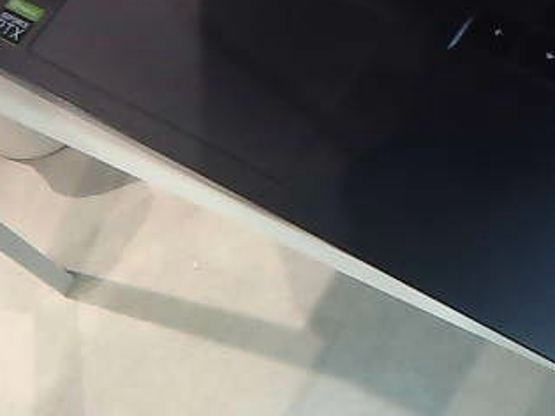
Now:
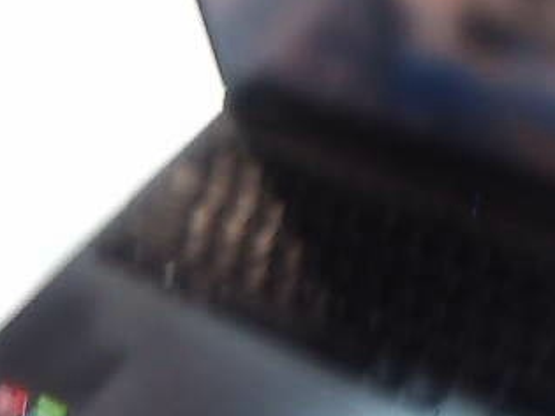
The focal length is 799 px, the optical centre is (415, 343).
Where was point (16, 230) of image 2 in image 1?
out of view
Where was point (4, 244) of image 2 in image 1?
out of view
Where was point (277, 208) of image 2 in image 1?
out of view
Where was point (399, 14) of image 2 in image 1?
out of view
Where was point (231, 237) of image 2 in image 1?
out of view
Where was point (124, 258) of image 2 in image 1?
out of view
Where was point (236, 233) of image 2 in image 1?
out of view
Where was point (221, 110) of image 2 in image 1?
out of view
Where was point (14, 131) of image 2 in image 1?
out of view
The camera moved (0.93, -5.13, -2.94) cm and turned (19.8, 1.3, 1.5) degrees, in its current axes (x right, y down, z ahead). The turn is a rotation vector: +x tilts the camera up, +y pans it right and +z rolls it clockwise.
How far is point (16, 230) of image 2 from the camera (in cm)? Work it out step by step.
Same point in image 1: out of view, so can't triangulate
Depth ~ 47.2 cm
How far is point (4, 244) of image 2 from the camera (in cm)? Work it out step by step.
Same point in image 1: out of view, so can't triangulate
Depth ~ 46.6 cm
